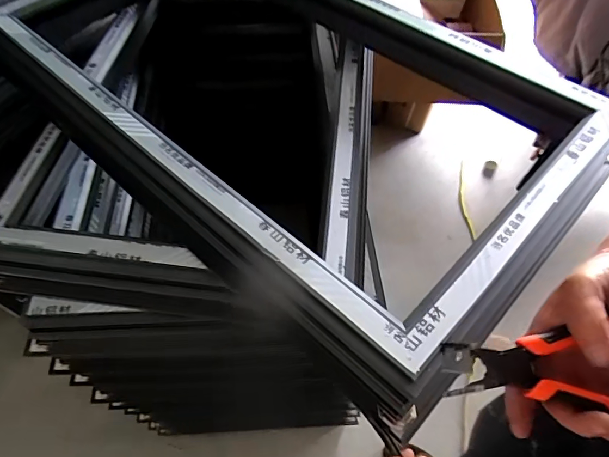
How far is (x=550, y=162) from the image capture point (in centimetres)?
52.7

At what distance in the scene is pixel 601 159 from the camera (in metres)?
0.54

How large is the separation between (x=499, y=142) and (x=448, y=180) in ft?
0.93

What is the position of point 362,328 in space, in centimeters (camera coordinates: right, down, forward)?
(5.2, 9.3, 39.0)

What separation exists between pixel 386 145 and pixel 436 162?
10.93 inches

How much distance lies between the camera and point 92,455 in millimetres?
1129

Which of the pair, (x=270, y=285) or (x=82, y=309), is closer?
(x=270, y=285)

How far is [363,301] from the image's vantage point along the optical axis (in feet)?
1.33

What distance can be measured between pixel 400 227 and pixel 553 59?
0.79 meters

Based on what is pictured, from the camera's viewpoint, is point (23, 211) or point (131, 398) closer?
point (23, 211)

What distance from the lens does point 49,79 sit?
0.59m

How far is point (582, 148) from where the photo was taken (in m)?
0.54

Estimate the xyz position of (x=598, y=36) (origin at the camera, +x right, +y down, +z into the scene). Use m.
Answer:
(0.920, -0.601, 1.433)

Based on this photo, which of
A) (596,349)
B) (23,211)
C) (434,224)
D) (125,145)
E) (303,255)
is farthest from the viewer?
(434,224)

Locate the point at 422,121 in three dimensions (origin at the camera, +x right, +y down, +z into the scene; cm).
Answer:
(49.7, -45.1, 186.8)

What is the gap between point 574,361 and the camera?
1.074 ft

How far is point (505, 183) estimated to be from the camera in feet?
5.80

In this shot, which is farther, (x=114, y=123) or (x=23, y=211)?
(x=23, y=211)

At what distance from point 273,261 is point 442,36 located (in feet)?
1.55

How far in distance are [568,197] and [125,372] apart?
0.68m

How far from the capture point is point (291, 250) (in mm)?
434

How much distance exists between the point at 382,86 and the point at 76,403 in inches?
54.51

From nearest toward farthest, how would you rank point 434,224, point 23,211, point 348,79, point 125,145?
1. point 125,145
2. point 23,211
3. point 348,79
4. point 434,224
